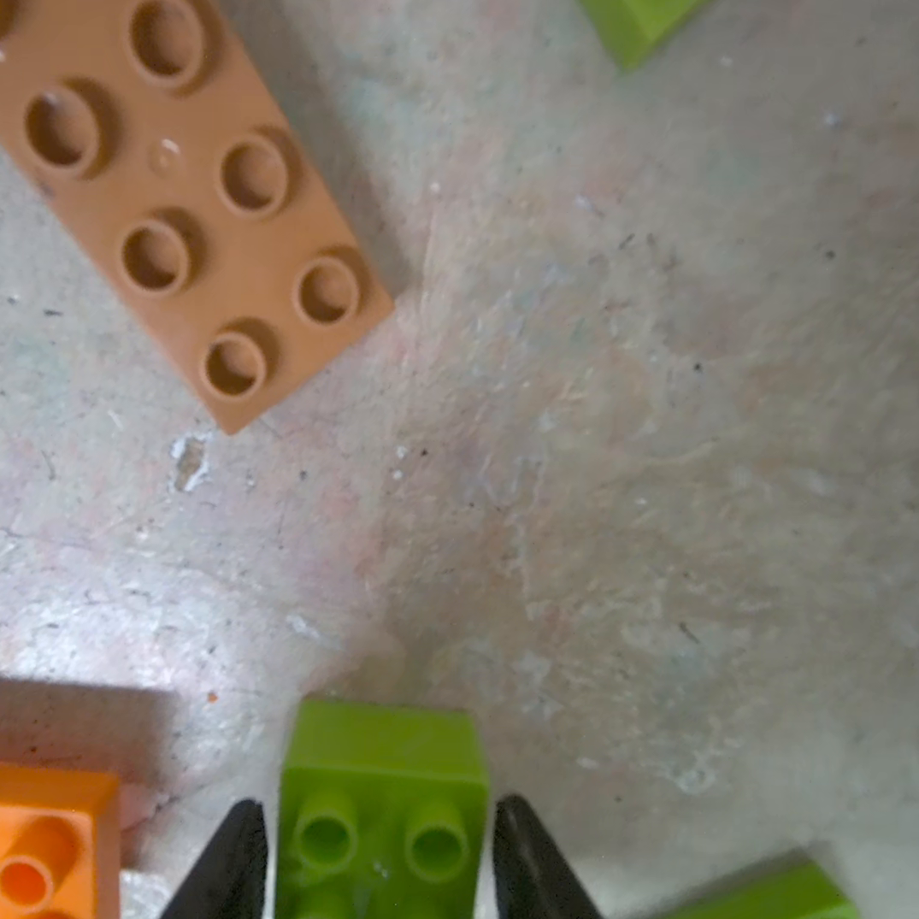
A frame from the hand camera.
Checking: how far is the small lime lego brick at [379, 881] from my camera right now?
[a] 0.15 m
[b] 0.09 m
b
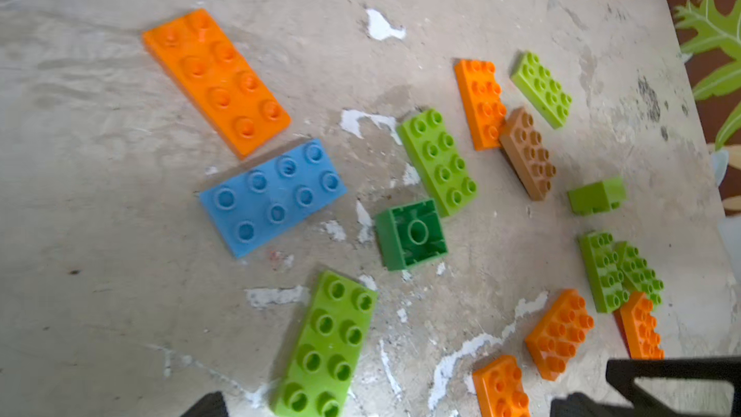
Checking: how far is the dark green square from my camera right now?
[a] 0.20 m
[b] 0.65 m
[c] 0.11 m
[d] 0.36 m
a
